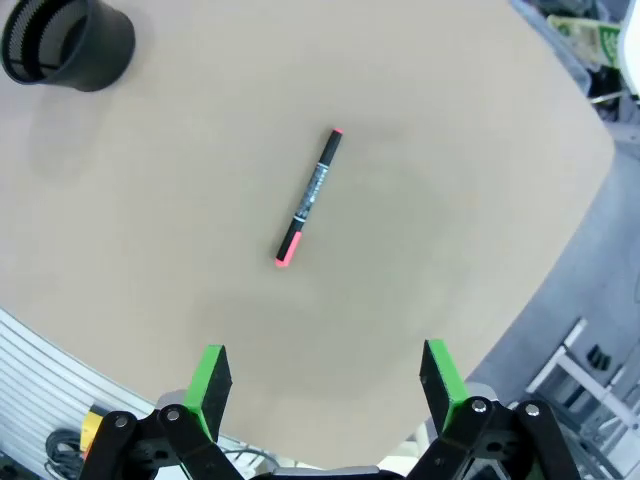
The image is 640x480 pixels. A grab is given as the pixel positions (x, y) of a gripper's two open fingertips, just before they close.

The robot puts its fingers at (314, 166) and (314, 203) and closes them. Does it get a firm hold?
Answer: No

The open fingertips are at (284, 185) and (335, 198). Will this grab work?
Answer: Yes

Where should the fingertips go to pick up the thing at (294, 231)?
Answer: [[290, 191], [325, 206]]

